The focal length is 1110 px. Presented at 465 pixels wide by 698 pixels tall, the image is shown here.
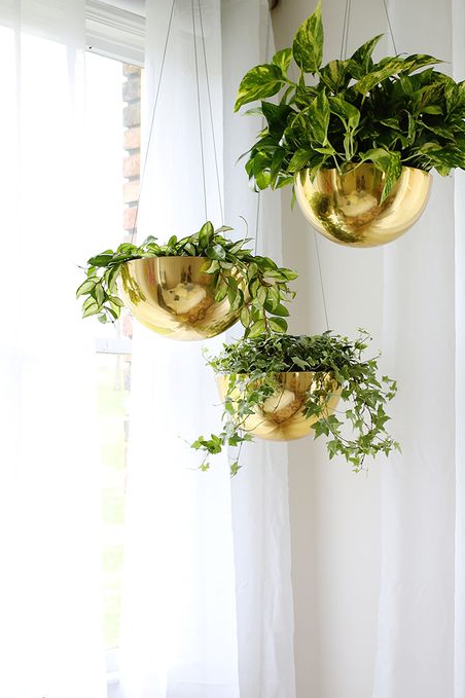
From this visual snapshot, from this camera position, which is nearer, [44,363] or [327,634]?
[44,363]

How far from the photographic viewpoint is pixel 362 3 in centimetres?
303

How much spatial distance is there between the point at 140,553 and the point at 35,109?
1.06 metres

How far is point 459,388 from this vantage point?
261 cm

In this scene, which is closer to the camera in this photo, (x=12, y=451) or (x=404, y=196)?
(x=404, y=196)

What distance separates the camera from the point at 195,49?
2.88 metres

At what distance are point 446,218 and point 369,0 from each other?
0.68 metres

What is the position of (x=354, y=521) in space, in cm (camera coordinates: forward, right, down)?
(300, 33, 47)

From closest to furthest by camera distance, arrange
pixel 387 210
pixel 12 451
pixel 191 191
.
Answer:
pixel 387 210
pixel 12 451
pixel 191 191

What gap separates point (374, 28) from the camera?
299 centimetres

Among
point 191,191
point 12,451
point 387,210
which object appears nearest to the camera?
point 387,210

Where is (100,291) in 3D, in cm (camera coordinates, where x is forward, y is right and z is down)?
(204, -24, -10)

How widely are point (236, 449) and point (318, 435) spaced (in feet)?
1.95

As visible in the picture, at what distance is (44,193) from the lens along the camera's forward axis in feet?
8.11

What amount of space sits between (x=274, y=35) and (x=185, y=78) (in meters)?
0.50

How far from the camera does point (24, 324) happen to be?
2435mm

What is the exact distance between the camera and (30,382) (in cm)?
242

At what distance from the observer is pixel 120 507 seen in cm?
280

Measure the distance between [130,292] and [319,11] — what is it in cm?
61

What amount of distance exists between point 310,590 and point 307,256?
0.95m

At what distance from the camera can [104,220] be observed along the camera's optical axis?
2.79 m

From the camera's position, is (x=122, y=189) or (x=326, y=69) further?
(x=122, y=189)

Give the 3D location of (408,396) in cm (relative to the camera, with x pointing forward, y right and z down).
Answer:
(279, 45, 12)
